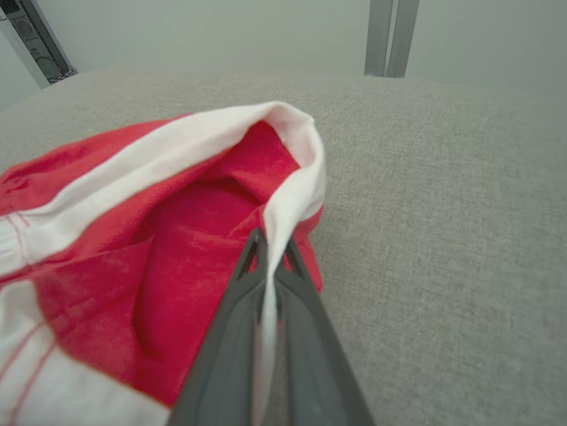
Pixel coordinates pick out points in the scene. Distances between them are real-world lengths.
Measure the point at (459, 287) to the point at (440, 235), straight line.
About 2.9 centimetres
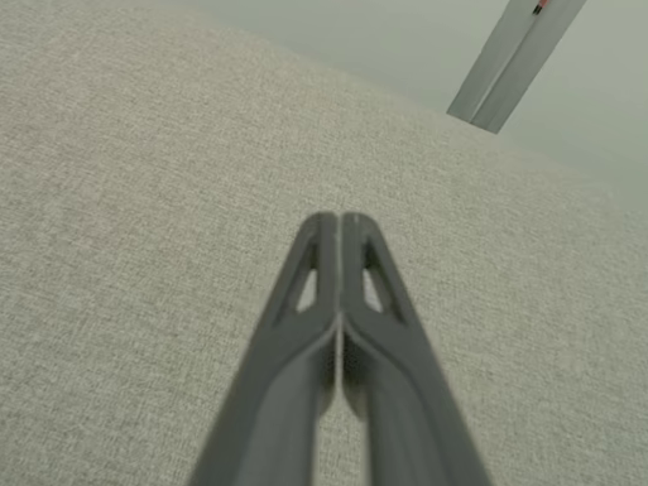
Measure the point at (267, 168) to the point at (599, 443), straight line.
About 19.5 centimetres
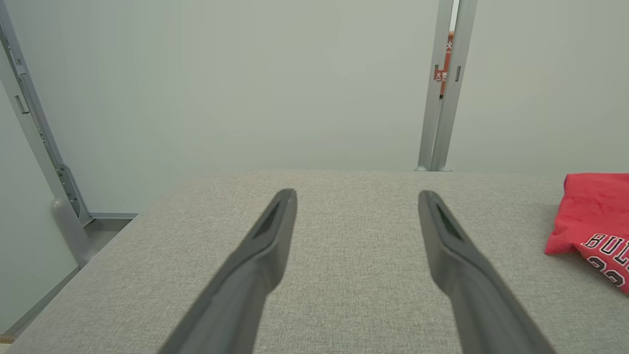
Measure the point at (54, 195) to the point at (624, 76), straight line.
About 133.2 centimetres
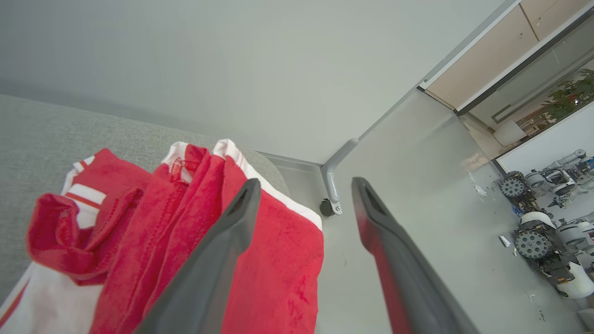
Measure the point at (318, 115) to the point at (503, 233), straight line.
About 211.2 centimetres
